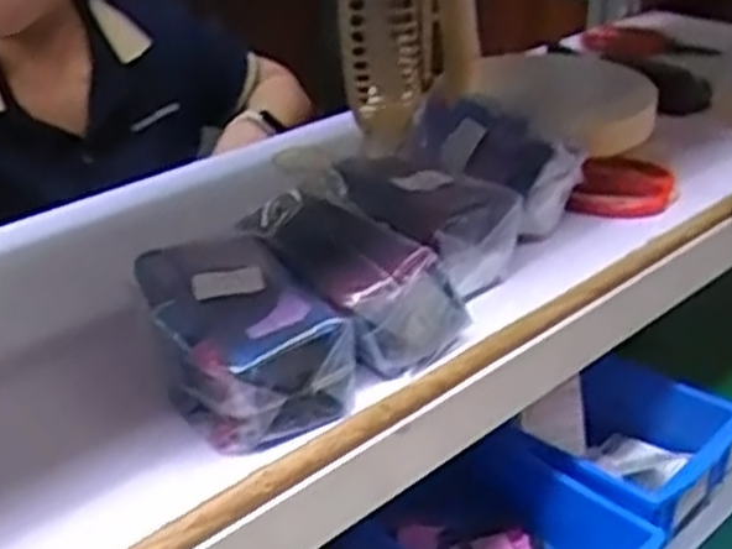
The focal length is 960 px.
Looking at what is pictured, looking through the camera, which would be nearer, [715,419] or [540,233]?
[540,233]

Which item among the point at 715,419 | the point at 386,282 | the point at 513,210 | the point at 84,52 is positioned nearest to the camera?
the point at 386,282

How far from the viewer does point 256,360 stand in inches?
14.75

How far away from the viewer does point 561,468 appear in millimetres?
633

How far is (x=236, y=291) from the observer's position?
411mm

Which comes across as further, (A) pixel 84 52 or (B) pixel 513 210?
(A) pixel 84 52

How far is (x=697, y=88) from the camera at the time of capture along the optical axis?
2.403ft

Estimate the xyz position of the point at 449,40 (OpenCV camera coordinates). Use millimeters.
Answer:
(61, -172, 704)

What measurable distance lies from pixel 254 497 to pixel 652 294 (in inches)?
14.67

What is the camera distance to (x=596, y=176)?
632 millimetres

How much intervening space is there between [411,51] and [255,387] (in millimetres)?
384

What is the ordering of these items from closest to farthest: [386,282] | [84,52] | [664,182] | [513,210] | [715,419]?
[386,282] → [513,210] → [664,182] → [715,419] → [84,52]

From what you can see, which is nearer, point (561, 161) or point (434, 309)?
point (434, 309)

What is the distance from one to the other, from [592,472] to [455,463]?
9.0 centimetres

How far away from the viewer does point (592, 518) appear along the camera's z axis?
62.6cm

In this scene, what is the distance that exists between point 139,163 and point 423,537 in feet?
1.98

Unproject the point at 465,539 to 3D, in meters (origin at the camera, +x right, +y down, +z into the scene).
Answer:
(0.066, 0.175, 0.635)

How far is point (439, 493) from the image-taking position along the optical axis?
2.131 feet

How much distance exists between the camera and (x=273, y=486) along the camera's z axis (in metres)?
0.39

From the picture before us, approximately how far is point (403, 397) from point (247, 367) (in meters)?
0.09

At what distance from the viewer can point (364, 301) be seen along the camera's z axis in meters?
0.41

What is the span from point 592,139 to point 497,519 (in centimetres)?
35.2

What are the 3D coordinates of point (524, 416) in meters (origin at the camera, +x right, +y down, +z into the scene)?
(0.115, 0.102, 0.693)
